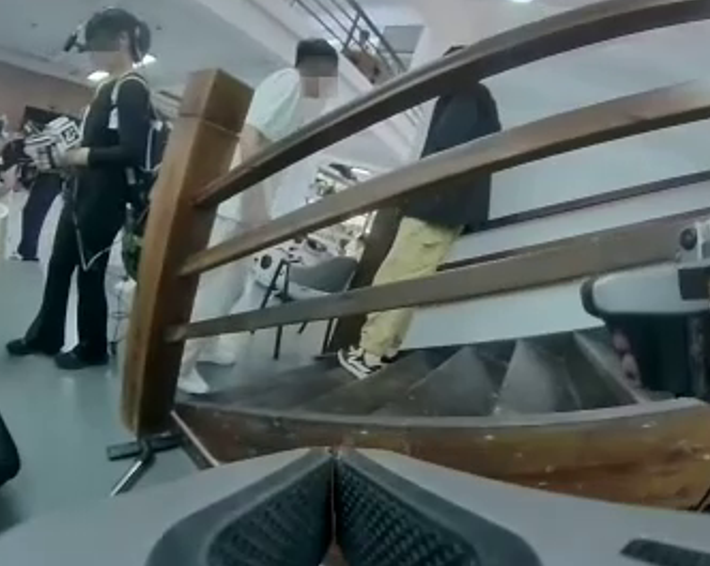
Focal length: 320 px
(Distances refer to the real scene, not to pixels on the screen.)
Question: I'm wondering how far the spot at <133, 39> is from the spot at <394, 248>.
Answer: approx. 1.47 m

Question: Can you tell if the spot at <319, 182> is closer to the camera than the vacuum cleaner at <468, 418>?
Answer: vacuum cleaner not visible

